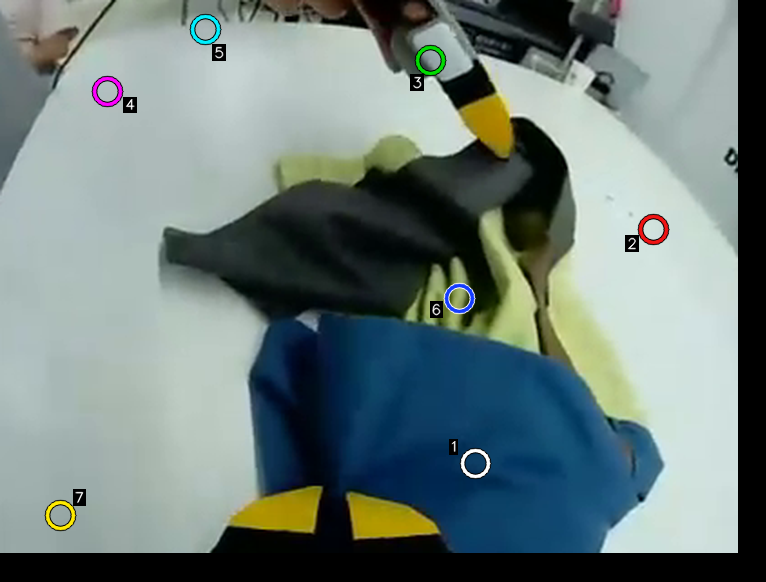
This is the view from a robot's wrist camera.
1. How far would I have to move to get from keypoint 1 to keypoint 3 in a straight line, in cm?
17.5 cm
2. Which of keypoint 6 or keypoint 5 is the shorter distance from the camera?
keypoint 6
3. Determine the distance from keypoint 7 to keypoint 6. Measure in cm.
20.2 cm
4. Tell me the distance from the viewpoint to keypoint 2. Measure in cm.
39.8 cm
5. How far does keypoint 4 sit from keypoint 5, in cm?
25.0 cm
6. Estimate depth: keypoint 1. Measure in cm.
10.9 cm
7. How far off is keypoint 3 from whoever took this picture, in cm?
16.7 cm
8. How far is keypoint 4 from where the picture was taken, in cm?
28.2 cm
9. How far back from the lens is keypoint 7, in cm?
8.7 cm
